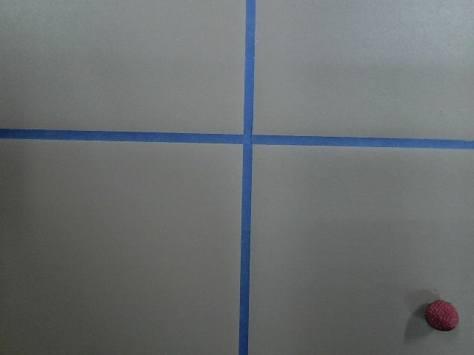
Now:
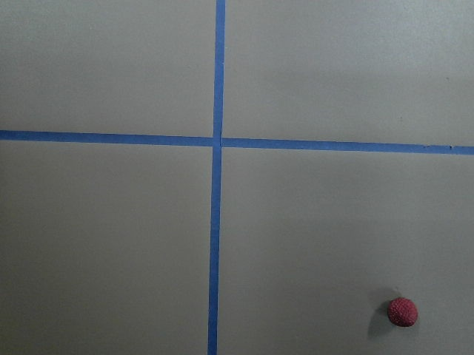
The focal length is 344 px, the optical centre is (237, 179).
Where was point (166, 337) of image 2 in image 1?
[196, 338]
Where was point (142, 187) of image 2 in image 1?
[172, 186]
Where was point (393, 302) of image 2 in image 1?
[432, 306]
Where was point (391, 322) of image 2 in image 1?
[430, 326]
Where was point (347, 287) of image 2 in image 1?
[383, 289]
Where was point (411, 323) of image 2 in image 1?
[452, 327]
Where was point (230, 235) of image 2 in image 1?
[261, 235]
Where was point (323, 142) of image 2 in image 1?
[358, 138]
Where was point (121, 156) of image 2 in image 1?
[150, 154]
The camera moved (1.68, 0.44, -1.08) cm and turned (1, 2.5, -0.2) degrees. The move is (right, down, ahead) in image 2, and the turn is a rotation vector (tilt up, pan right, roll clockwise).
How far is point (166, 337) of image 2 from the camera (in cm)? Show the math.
Same point in image 1: (196, 338)
Lens distortion: small
Corrected for the turn = (196, 338) rotated by (-1, -2.5, 0.2) degrees = (180, 346)
Parallax in x = 180 - 166 = 14 px
Pixels from centre = 180 - 237 = -57 px
Depth = (focal length * move right - pixels from centre * move ahead) / parallax = (344 * 1.68 - (-57) * (-1.08)) / 14 = (577.92 - 61.56) / 14 = 516.36 / 14 = 36.9 cm
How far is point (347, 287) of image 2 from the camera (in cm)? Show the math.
Same point in image 1: (383, 289)
Lens distortion: small
Corrected for the turn = (383, 289) rotated by (-1, -2.5, 0.2) degrees = (366, 294)
Parallax in x = 366 - 347 = 19 px
Pixels from centre = 366 - 237 = 129 px
Depth = (focal length * move right - pixels from centre * move ahead) / parallax = (344 * 1.68 - 129 * (-1.08)) / 19 = (577.92 - (-139.32)) / 19 = 717.24 / 19 = 37.7 cm
